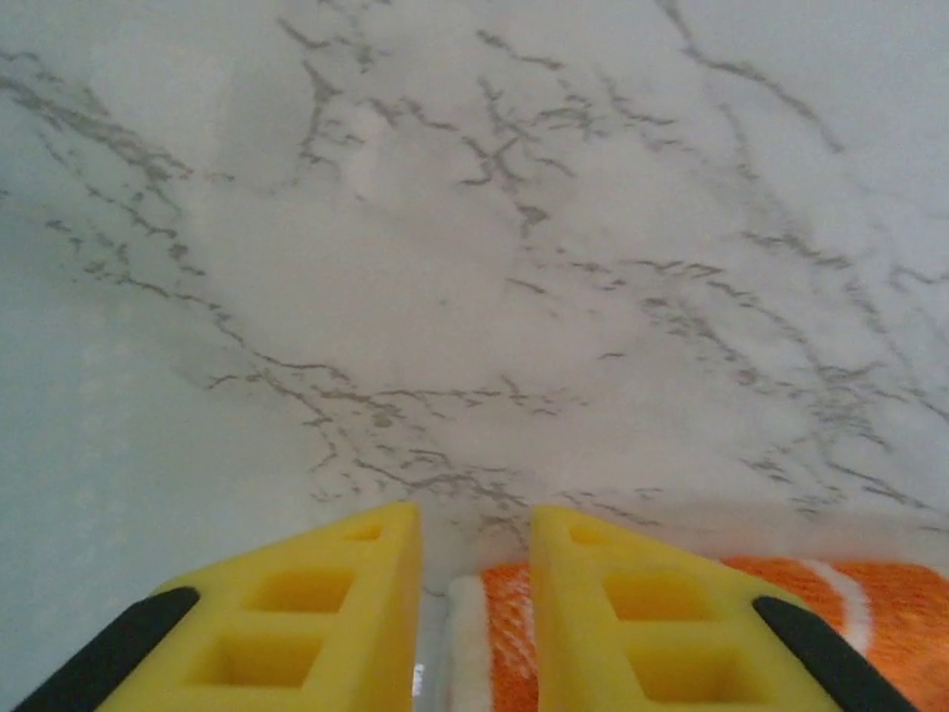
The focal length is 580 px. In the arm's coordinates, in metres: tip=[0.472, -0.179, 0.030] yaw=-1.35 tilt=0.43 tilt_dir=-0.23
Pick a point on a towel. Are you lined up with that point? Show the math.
Towel: at (887, 608)
Spot straight below the gripper: (462, 498)
Error right in the picture ≈ 0.083 m
Error up in the picture ≈ -0.023 m
Picture right, in the arm's axes = (cos(yaw), sin(yaw)) = (cos(-1.35), sin(-1.35)) = (0.219, -0.976)
Picture up, in the arm's axes = (-sin(yaw), cos(yaw)) = (0.976, 0.219)
Move = error right × picture right + error up × picture up = 0.083 × (0.219, -0.976) + (-0.023) × (0.976, 0.219) = (-0.004, -0.086) m
Goal = tip + move = (0.472, -0.179) + (-0.004, -0.086) = (0.468, -0.265) m
Length of the move = √((-0.004)² + (-0.086)²) = 0.086 m
Lined up (within 0.02 m)? 0.086 ≥ 0.02, so no
